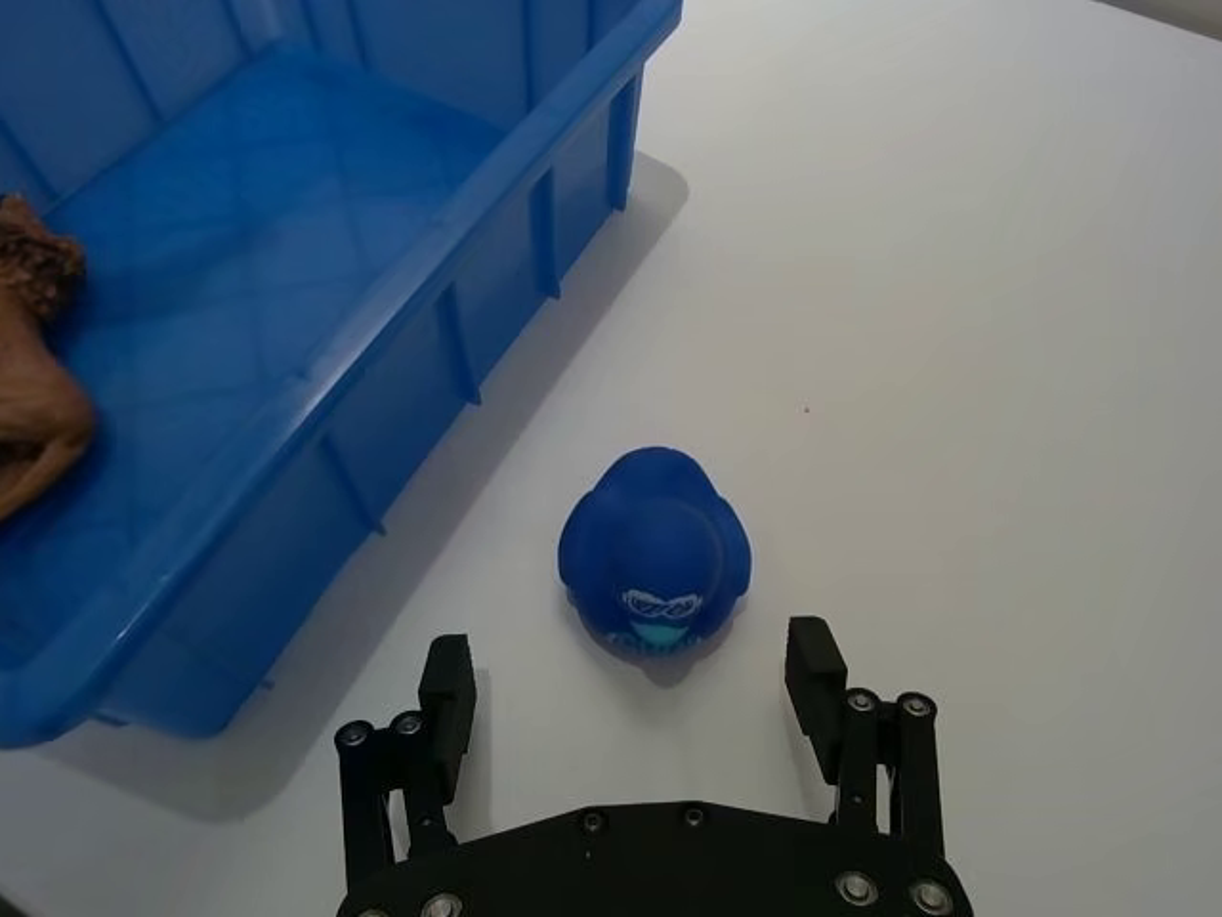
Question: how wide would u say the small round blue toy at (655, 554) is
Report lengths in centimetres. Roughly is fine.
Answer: 5 centimetres

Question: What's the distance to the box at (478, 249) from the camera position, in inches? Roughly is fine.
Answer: 7 inches

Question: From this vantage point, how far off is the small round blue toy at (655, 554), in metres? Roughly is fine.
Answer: 0.16 metres

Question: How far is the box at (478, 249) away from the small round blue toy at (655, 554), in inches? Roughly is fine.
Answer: 3 inches

